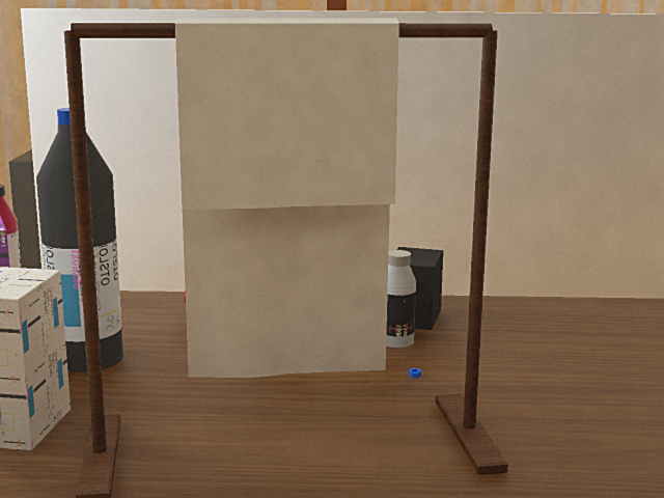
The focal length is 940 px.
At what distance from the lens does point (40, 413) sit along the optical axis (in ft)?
3.171

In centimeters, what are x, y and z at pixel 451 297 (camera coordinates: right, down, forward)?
(18.0, 7.2, 141.6)

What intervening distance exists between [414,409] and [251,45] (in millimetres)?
448

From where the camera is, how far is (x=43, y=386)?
3.177 ft

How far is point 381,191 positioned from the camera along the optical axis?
0.885m

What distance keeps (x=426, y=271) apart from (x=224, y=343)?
1.344 feet

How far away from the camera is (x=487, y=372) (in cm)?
114.6

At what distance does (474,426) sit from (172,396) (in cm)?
34.3

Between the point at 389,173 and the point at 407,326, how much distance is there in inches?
14.92

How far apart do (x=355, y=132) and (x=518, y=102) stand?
84.0 centimetres

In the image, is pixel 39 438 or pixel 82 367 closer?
pixel 39 438

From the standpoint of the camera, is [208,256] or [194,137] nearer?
[194,137]

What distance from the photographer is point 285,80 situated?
2.777 ft

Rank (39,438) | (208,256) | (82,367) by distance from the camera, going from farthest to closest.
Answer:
(82,367) → (39,438) → (208,256)

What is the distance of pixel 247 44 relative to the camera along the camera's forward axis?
0.833 meters

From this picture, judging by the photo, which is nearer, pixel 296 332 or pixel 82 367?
pixel 296 332

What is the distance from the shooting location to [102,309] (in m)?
1.128

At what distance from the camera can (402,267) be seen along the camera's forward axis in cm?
120.3

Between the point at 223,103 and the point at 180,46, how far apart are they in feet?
0.203

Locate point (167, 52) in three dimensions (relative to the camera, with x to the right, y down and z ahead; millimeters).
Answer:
(-283, -339, 1627)

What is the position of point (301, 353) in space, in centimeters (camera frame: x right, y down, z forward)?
(-3.1, 10.5, 94.9)

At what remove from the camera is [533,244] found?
1.708 metres

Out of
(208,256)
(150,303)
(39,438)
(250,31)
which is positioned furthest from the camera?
(150,303)
